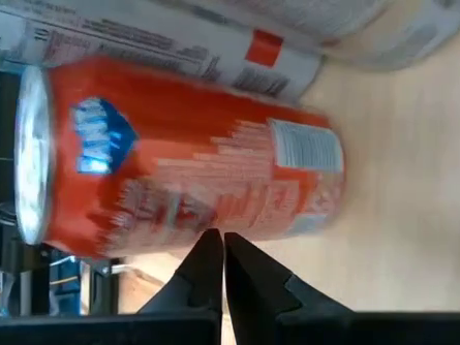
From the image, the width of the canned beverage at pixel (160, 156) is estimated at 2.4 inches.
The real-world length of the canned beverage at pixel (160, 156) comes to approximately 5.2 inches.
